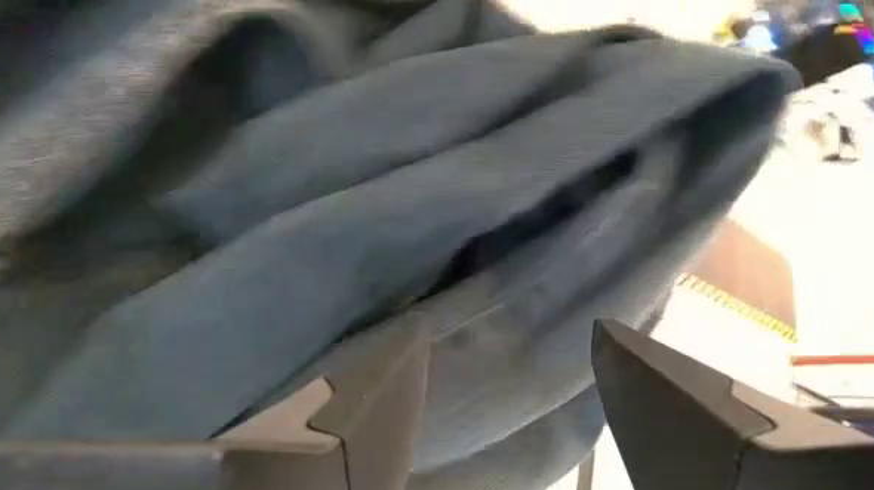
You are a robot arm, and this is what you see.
**If we only count the gripper's forward direction, how far is the garment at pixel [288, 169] from the fingertips, in inches?**
roughly 2 inches

**Is the garment leftward or rightward of the gripper?**
left

